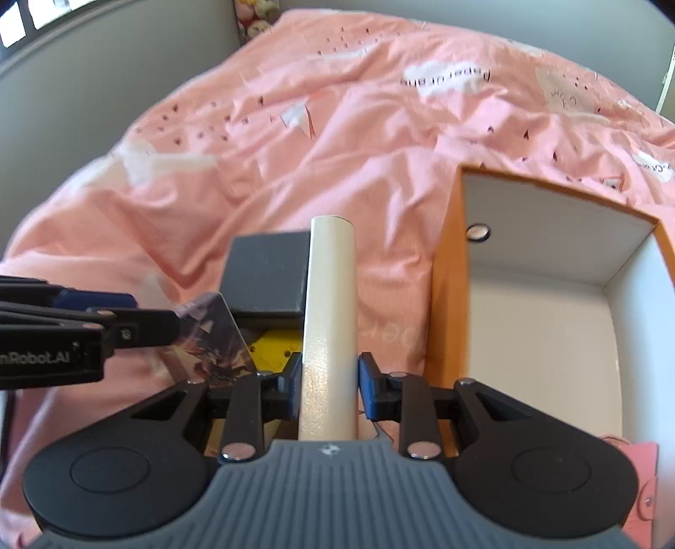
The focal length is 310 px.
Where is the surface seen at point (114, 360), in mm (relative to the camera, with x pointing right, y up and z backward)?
(-146, -50, -172)

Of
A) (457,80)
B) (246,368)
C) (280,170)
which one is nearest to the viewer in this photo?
(246,368)

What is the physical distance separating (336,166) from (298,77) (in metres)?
0.30

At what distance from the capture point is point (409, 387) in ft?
0.30

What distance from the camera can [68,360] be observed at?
77mm

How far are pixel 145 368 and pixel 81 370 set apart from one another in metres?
0.12

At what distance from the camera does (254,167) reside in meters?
0.35

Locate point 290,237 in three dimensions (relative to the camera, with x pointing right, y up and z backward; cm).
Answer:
(-3.3, 3.9, -25.4)

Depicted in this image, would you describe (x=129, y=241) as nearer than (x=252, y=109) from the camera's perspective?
Yes

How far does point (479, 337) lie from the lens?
0.831 feet

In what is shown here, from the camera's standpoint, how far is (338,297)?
0.14m

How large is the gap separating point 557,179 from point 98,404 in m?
0.51

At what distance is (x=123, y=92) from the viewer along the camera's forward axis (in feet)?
3.31

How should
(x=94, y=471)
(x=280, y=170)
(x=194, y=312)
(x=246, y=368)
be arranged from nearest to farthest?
(x=94, y=471) → (x=194, y=312) → (x=246, y=368) → (x=280, y=170)

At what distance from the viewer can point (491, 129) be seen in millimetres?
380

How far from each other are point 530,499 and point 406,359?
8.01 inches

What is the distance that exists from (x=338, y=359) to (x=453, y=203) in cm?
13.8

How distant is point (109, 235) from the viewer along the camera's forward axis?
230 millimetres

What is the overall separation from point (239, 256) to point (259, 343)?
0.07 meters

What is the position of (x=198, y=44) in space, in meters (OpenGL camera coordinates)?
(-0.739, 1.323, -1.254)

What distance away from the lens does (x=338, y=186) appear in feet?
1.02

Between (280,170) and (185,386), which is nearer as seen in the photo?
(185,386)

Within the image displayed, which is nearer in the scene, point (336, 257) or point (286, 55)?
point (336, 257)
